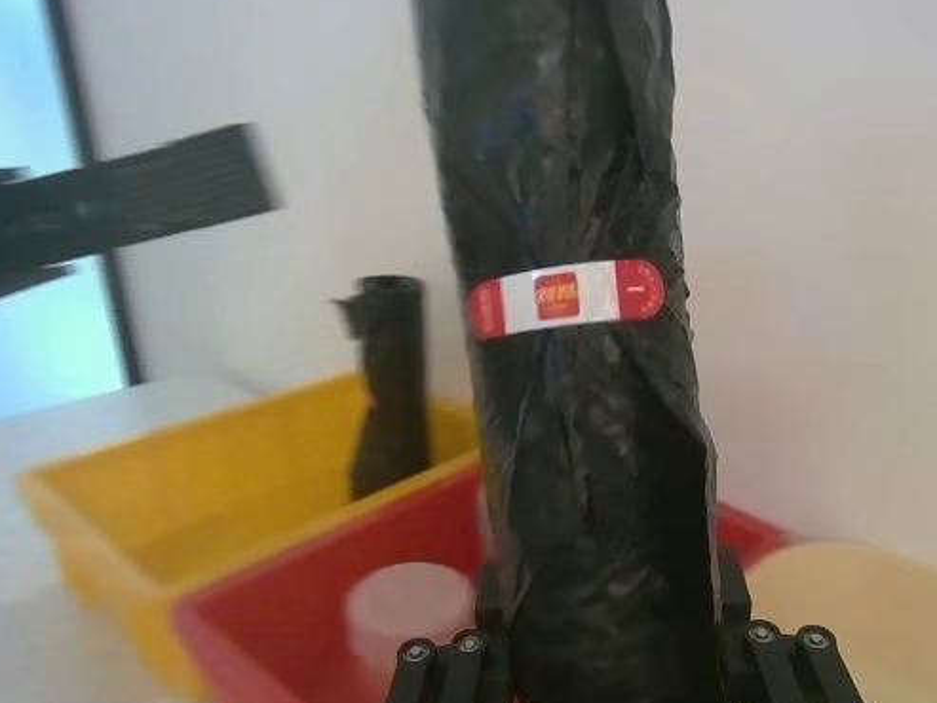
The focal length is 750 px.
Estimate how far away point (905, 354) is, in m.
0.326
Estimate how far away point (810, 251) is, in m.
0.338
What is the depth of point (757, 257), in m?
0.357
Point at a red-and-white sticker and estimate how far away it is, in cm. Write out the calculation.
Location: (592, 291)
Opposite edges: (471, 310), (663, 285)
Size in pixels = √((663 − 471)² + (310 − 285)²) = 194 px
Actual size ≈ 3.2 cm
Distance = focal length × actual size ÷ size in pixels = 750 × 3.2 ÷ 194 = 12.4 cm
